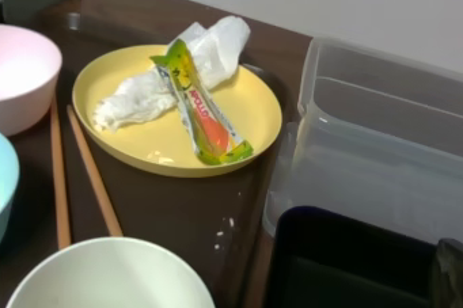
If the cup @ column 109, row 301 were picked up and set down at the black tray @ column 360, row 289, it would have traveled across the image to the right.
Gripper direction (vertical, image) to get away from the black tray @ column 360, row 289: up.
